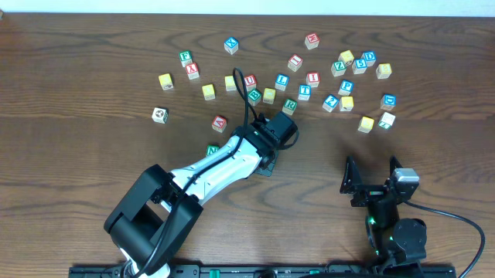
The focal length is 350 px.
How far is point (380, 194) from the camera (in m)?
0.691
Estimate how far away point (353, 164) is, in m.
0.729
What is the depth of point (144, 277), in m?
0.570
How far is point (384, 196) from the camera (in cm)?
69.1
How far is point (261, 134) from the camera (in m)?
0.633
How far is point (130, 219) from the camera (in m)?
0.460
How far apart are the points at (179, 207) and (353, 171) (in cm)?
40.5
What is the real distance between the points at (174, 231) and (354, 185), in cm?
39.1
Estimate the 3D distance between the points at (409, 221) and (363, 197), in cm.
10.2
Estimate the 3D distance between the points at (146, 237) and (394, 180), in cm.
54.7
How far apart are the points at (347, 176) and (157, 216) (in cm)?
42.5
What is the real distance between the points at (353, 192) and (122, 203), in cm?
45.9
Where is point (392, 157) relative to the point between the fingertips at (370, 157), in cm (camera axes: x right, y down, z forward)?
4.8, 0.0, 0.2
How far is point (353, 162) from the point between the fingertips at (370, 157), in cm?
5.6
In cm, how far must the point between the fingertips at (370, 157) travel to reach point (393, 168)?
5.6
